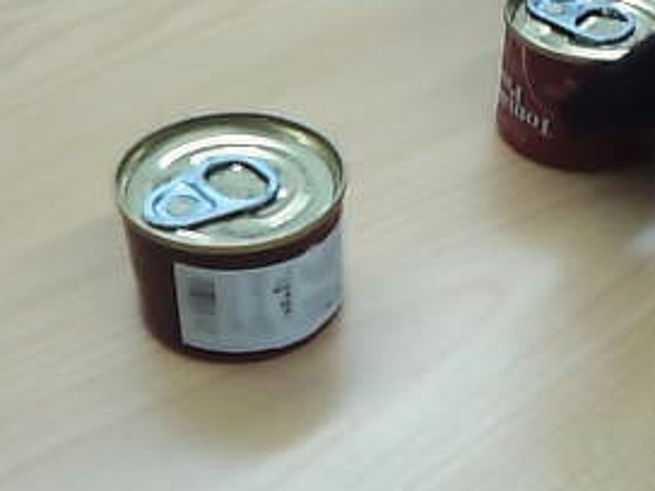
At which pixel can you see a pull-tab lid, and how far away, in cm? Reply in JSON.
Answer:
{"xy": [232, 234], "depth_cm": 25.1}

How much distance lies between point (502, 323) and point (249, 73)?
0.149m

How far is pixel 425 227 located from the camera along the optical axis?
316mm

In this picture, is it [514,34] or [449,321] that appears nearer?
[449,321]

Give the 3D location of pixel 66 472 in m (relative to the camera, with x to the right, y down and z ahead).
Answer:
(-0.059, 0.052, 0.248)

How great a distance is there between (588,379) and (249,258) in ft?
0.293

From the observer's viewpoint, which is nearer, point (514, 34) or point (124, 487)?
point (124, 487)

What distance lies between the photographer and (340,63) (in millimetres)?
389

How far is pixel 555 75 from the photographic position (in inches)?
12.46

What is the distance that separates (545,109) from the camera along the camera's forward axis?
325 mm

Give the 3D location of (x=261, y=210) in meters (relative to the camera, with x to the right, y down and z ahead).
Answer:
(-0.015, -0.008, 0.258)

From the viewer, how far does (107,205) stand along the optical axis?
0.327 m

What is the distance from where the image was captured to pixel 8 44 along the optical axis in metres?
0.403

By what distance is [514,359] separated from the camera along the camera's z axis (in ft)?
0.894

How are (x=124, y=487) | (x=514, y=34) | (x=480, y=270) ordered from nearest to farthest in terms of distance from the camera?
(x=124, y=487) → (x=480, y=270) → (x=514, y=34)

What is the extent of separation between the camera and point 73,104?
1.218 ft

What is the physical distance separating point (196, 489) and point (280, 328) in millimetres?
45

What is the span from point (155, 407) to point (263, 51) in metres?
0.173
